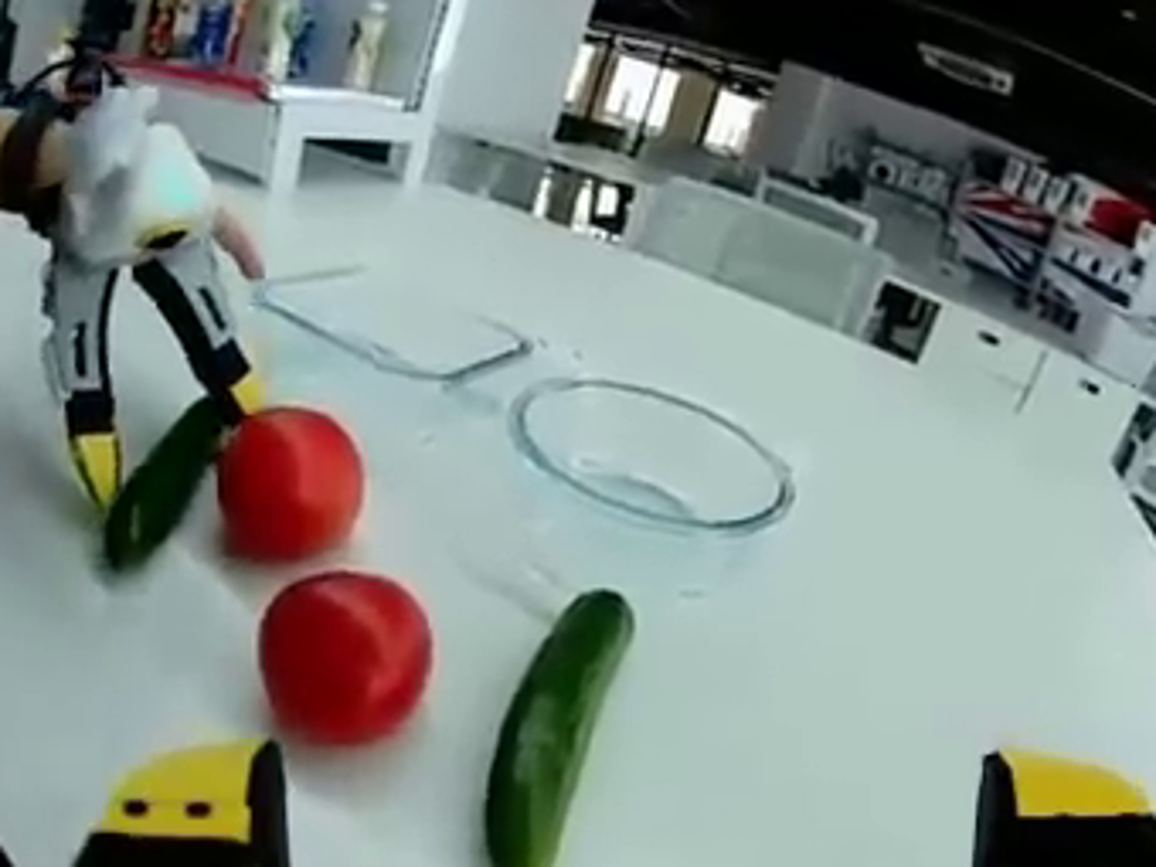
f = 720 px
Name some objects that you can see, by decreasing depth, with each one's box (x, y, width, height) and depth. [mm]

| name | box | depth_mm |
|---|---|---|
| white chair | [629, 180, 262, 157] | 1204 |
| white display shelf | [112, 54, 293, 58] | 947 |
| red tomato | [218, 408, 146, 153] | 296 |
| green cucumber | [105, 398, 123, 173] | 277 |
| red tomato | [258, 571, 174, 174] | 221 |

